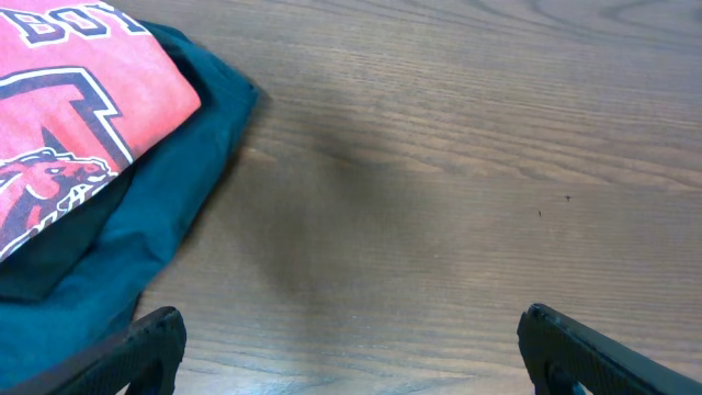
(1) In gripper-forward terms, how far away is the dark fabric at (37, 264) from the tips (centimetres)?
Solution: 9.9
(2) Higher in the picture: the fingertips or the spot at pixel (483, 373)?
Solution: the fingertips
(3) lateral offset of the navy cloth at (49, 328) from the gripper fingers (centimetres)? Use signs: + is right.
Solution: -17.8
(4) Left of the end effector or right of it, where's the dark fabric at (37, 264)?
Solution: left
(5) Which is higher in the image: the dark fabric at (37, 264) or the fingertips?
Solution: the dark fabric at (37, 264)
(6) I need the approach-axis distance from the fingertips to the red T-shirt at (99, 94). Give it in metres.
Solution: 0.127
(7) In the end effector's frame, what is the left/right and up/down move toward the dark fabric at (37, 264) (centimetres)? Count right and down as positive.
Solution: -18.7, 5.6
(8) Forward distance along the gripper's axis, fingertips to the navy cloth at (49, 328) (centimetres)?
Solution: 8.1
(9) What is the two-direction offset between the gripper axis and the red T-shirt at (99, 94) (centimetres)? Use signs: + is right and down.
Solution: -13.9, -3.8
